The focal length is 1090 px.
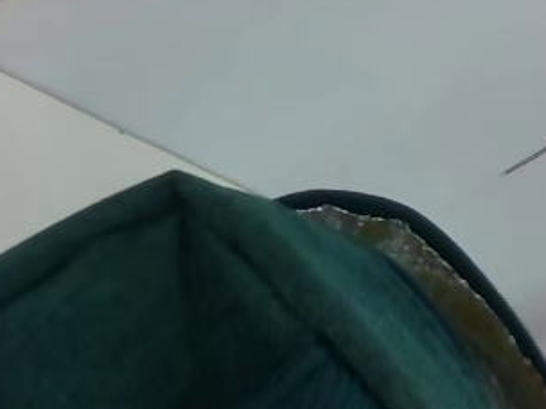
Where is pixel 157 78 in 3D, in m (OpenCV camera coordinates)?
(-0.054, -0.059, 0.509)

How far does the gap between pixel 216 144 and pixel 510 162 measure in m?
0.219

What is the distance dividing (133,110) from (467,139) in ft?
0.732

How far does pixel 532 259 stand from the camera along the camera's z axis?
85.6cm

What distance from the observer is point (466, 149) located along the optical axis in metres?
0.668

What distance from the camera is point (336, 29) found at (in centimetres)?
52.3

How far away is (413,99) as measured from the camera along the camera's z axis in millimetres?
598

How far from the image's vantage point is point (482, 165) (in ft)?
2.273

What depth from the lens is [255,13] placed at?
492mm

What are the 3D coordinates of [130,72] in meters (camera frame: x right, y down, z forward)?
(-0.065, -0.060, 0.498)

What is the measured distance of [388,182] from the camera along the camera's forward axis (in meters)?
0.670

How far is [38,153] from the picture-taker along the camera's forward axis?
46.0 centimetres

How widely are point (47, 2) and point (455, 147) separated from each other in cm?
29.8

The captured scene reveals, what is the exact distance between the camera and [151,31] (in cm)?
47.9

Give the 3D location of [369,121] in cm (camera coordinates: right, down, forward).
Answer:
(5.2, -4.5, 60.3)
